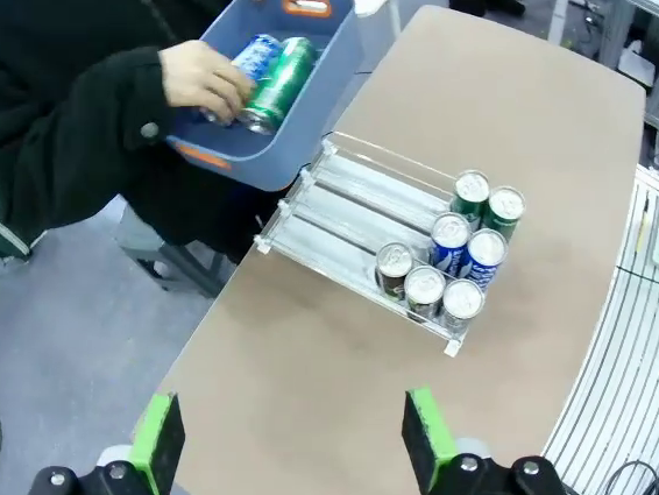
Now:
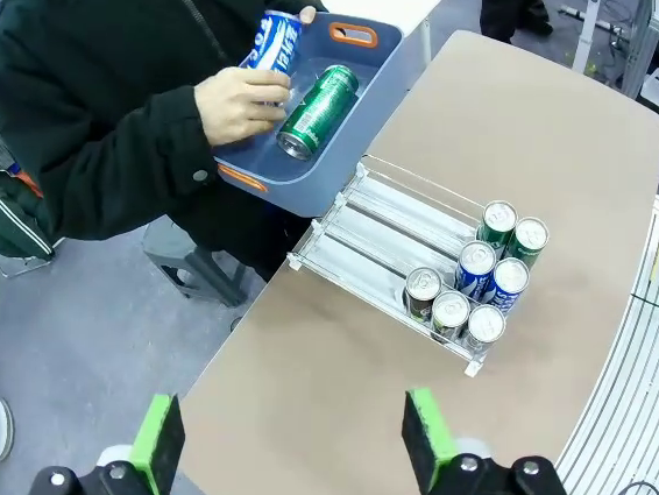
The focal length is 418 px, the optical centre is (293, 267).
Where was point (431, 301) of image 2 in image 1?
[403, 277]
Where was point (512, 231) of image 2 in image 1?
[487, 201]
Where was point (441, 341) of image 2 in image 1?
[418, 320]
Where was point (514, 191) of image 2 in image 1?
[488, 163]
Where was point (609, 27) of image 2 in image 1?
[584, 3]
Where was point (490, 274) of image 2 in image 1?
[465, 247]
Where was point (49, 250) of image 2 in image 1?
[26, 251]
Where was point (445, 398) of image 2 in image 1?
[424, 380]
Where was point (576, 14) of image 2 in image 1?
out of view
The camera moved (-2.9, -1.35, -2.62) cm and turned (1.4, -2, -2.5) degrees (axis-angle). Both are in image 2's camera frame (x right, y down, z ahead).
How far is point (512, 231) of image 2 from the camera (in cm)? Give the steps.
In image 1: (487, 201)
Lens distortion: too large to triangulate
Depth ≈ 55.2 cm
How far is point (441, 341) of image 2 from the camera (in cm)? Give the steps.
In image 1: (418, 320)
Lens distortion: too large to triangulate
Depth ≈ 63.3 cm
